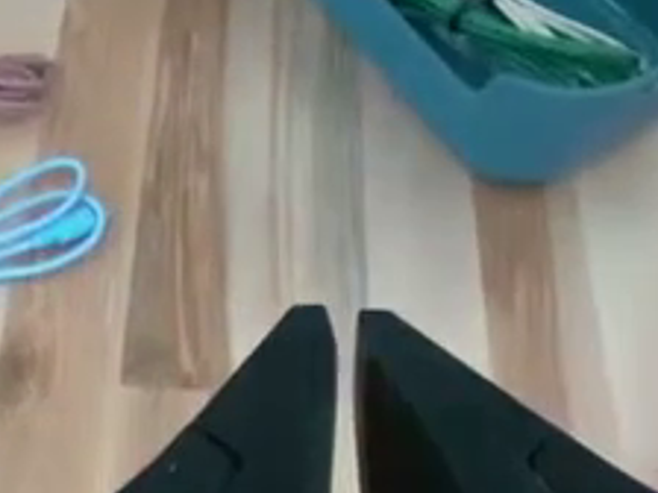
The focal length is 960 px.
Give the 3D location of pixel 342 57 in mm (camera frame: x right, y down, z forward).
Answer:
(5, -83, 417)

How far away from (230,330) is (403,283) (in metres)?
0.07

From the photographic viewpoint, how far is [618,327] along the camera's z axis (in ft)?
1.22

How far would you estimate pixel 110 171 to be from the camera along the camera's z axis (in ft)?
1.23

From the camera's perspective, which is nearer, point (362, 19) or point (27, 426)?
point (27, 426)

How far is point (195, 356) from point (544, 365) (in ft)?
0.42

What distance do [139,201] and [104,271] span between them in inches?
1.31

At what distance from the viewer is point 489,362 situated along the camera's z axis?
0.36 meters

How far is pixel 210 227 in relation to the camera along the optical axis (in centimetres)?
36.8

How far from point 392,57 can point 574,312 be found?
4.82 inches

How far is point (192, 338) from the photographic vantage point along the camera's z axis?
0.34 meters

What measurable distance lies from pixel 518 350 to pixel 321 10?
176 millimetres

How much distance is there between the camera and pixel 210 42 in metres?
0.41

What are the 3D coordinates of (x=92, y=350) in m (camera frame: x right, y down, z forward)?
(-0.084, 0.037, 0.337)

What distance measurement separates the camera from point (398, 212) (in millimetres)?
382

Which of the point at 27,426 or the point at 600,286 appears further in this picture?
the point at 600,286

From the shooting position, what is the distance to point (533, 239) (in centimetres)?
38.5

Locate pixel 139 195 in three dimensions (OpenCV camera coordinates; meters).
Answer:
(-0.075, -0.020, 0.370)

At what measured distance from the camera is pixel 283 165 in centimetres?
38.6
